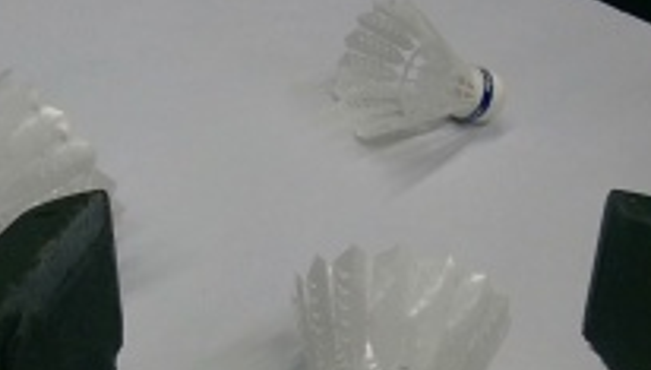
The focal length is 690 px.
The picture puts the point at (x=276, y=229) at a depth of 27 cm.
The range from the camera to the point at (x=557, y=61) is 44 cm.
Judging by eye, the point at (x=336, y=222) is 28 cm from the camera.
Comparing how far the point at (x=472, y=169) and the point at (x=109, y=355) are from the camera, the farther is the point at (x=472, y=169).
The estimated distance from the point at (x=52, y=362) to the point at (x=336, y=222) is 20 cm.
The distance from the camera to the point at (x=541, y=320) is 25 cm.
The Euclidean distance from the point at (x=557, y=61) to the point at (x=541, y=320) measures 24 cm.
